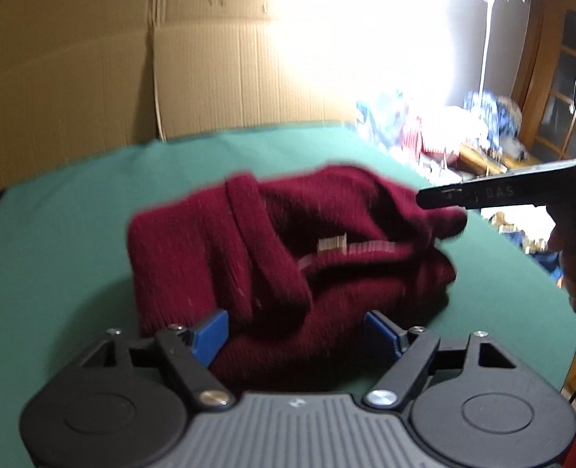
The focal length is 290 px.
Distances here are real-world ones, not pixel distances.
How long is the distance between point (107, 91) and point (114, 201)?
21.5 centimetres

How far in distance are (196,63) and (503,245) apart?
1.942 feet

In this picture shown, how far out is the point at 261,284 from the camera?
15.6 centimetres

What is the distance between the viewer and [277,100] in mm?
542

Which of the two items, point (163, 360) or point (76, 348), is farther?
point (76, 348)

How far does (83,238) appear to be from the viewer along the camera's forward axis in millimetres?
268

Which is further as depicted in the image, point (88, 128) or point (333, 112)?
point (333, 112)

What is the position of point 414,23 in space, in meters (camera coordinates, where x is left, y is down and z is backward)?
(-0.387, -0.667, -0.644)

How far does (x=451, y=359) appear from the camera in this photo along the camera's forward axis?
76 mm

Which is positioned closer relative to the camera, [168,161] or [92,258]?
[92,258]

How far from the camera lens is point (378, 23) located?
588 mm

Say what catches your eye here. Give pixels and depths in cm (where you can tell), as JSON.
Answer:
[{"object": "small pale label", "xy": [331, 243]}, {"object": "wooden door", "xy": [559, 86]}, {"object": "crumpled dark red knit sweater", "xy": [291, 258]}, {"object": "green table", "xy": [61, 239], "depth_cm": 26.2}]

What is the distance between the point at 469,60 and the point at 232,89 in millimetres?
1042

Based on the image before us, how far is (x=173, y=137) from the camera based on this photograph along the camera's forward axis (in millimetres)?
475

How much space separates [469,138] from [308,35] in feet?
2.07

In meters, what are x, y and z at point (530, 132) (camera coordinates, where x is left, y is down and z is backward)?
(-1.429, -0.621, -1.142)

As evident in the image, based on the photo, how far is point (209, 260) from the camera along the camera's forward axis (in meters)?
0.16

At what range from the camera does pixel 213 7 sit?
37.5 centimetres
